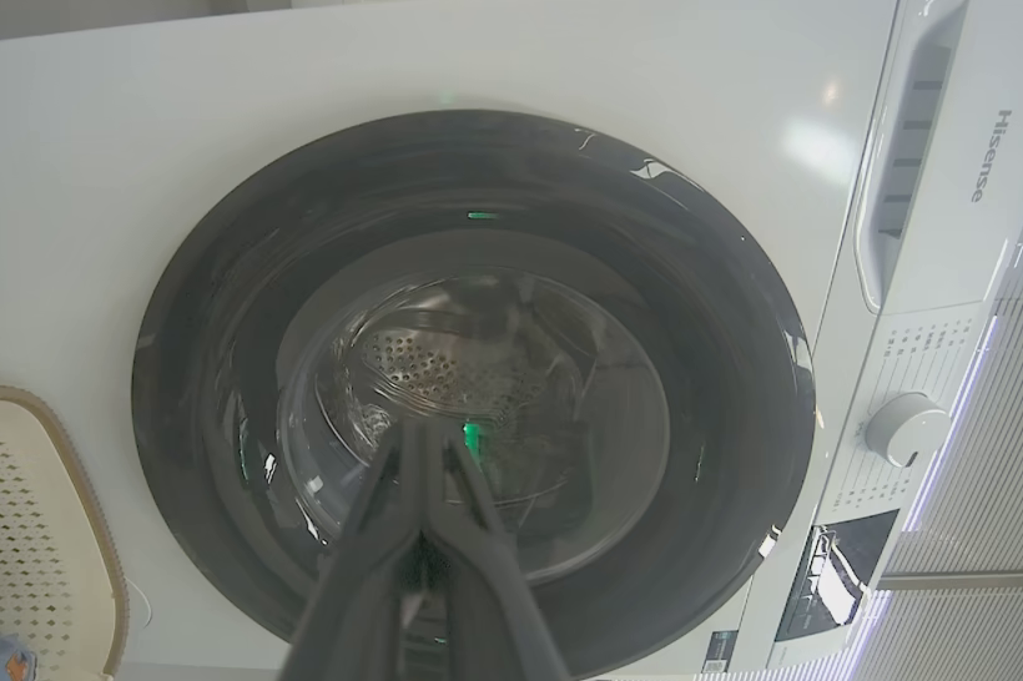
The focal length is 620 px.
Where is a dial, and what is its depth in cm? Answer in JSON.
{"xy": [903, 427], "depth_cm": 45.4}
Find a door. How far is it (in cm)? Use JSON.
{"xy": [470, 389], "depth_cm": 48.8}
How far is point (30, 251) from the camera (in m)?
0.410
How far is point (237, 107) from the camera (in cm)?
36.4
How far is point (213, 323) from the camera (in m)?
0.400
